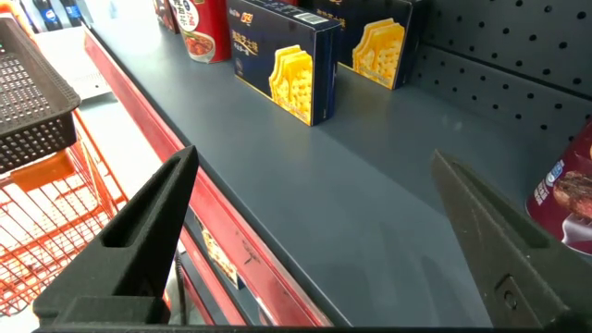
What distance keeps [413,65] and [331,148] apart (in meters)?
0.19

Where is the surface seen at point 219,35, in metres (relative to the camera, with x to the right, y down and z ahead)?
(-0.109, -0.187, 0.438)

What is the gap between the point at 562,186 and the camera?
234 mm

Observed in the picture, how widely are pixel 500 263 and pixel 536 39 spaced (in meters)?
0.32

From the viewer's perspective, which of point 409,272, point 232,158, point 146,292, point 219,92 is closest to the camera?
point 146,292

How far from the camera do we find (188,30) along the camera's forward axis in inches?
16.74

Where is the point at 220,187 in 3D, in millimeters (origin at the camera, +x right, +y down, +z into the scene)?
(-71, 22, 289)

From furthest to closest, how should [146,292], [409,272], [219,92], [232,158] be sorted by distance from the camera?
1. [219,92]
2. [232,158]
3. [409,272]
4. [146,292]

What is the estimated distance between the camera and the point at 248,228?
0.827 ft

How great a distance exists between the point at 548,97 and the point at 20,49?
833 mm

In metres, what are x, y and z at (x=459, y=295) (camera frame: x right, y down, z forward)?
(0.115, 0.092, 0.211)

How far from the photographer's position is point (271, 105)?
1.237ft

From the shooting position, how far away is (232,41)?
395 millimetres

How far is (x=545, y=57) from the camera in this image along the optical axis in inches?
11.60

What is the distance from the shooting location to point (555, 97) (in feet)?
0.99

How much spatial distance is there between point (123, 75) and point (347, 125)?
1.060ft

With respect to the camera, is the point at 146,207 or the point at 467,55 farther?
the point at 467,55

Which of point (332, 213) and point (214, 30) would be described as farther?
point (214, 30)

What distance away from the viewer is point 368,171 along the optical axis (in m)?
0.30

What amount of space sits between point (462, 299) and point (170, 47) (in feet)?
1.71

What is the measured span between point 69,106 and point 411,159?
0.50 m

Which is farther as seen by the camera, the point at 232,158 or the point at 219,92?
the point at 219,92

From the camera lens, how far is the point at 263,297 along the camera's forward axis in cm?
25.1
